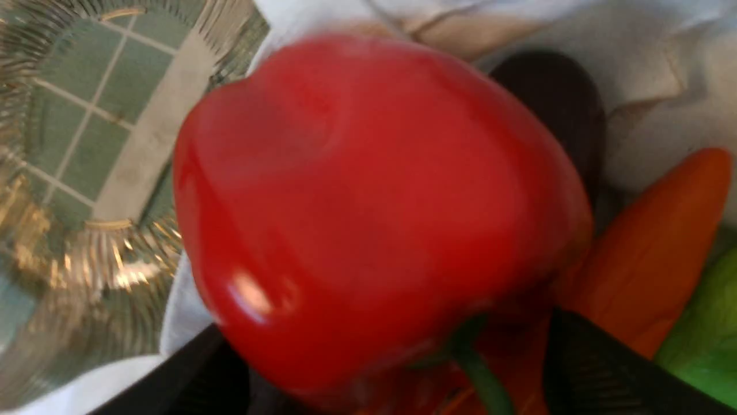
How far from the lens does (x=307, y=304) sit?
0.077 meters

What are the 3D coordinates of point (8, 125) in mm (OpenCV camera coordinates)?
(-175, -43, 254)

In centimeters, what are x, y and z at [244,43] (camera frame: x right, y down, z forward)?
(-5.4, -7.4, 22.9)

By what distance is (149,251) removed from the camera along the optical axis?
226 mm

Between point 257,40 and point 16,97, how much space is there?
5.12 inches

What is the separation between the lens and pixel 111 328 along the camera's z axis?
22.3 centimetres

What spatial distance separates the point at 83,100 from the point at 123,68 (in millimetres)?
25

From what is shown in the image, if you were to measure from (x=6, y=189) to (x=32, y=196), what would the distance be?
0.051ft

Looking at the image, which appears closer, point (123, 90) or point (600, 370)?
point (600, 370)

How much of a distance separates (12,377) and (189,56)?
6.22 inches

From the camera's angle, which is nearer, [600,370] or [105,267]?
[600,370]

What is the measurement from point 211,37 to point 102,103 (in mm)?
61

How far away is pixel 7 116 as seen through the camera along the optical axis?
256 millimetres

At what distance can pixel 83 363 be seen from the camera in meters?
0.221

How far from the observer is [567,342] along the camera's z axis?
0.104 meters

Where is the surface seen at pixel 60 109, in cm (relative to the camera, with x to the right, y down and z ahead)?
(-14.7, -4.9, 25.0)

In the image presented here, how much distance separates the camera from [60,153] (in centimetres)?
24.5

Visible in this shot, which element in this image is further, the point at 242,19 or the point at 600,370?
the point at 242,19

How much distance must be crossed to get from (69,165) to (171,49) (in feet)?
0.235

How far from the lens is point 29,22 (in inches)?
10.37

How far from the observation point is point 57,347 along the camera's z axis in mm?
223
